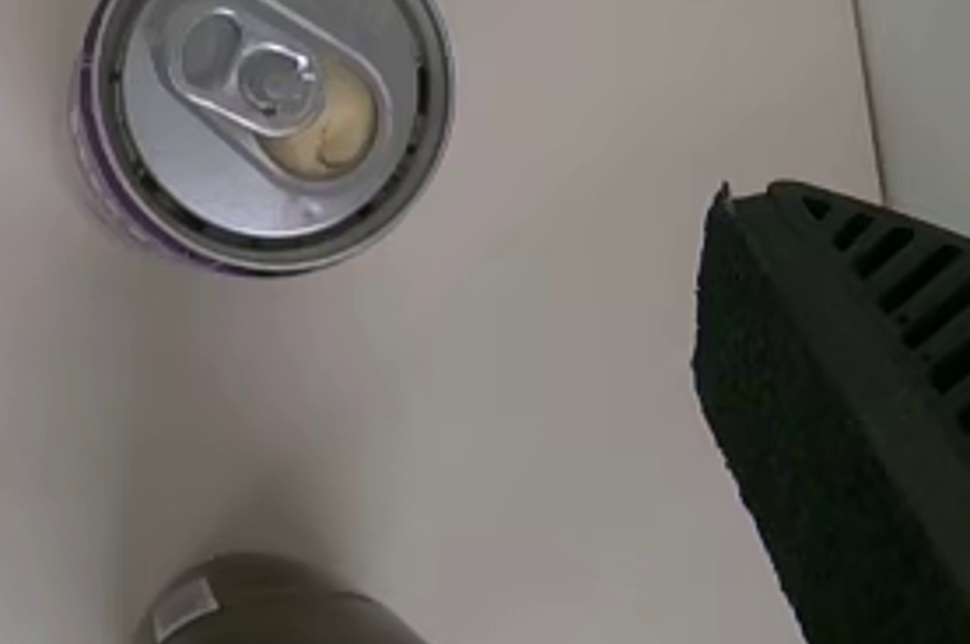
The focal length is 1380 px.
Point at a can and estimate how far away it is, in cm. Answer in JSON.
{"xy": [260, 106], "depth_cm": 20.4}
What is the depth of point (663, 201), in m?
0.379
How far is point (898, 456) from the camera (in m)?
0.080
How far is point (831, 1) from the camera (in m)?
0.394
